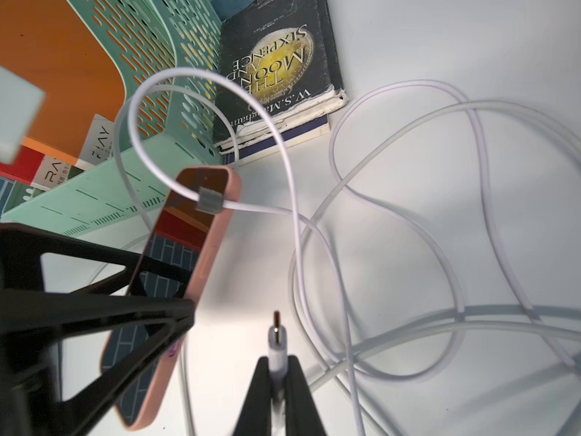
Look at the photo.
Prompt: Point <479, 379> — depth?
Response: 0.149 meters

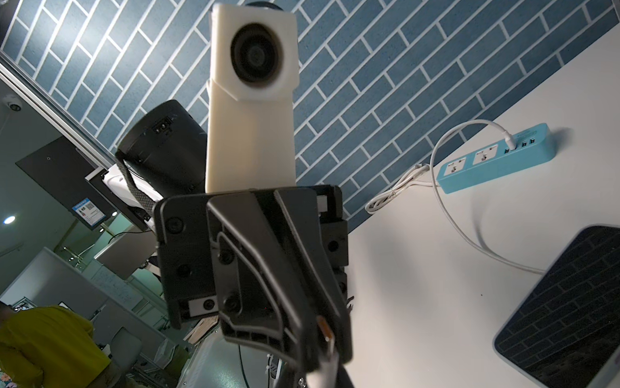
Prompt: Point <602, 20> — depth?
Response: 0.556 meters

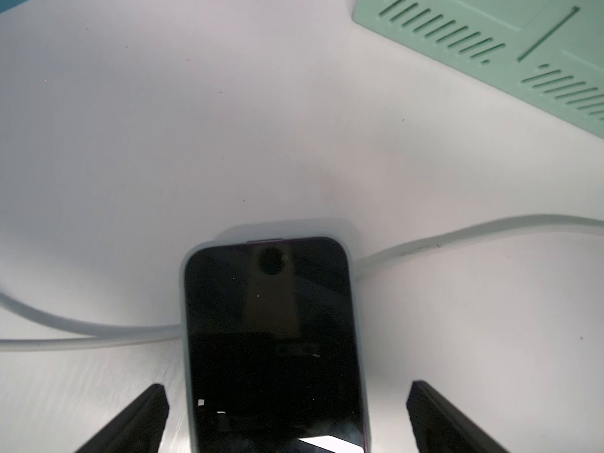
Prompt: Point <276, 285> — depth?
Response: 0.109 meters

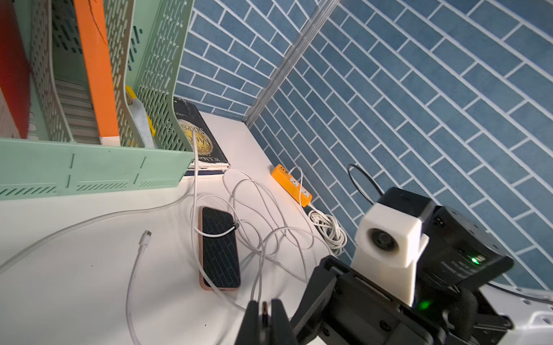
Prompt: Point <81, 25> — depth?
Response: 0.170 meters

